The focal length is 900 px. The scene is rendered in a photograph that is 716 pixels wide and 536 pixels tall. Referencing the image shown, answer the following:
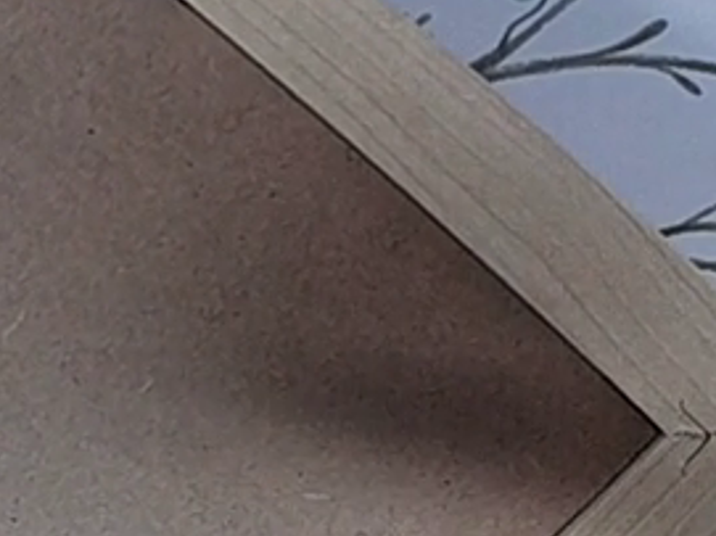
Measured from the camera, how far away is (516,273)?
12.1 cm

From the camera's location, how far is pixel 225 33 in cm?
13.1

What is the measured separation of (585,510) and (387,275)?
0.043 metres

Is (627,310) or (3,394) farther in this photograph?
(3,394)

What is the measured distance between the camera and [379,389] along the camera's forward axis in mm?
128

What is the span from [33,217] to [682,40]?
0.109m

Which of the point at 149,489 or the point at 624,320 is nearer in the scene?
the point at 624,320

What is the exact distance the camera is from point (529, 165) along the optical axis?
0.120 meters

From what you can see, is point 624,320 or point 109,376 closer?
point 624,320

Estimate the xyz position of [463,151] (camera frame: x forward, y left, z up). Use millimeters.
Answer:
(122, -15, 16)

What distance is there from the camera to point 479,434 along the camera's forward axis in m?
0.124

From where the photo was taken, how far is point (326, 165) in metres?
0.128

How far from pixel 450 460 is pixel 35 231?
0.253ft

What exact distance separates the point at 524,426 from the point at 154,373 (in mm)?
58

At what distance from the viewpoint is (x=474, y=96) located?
122 millimetres

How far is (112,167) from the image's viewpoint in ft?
0.455

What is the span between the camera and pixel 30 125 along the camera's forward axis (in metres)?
0.142

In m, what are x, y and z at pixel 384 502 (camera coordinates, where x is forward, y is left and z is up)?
(0.129, -0.004, -0.034)

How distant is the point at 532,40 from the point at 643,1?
1.9cm

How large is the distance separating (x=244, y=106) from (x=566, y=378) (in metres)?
0.061

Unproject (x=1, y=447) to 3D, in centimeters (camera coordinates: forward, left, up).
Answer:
(14.9, 6.3, -3.2)
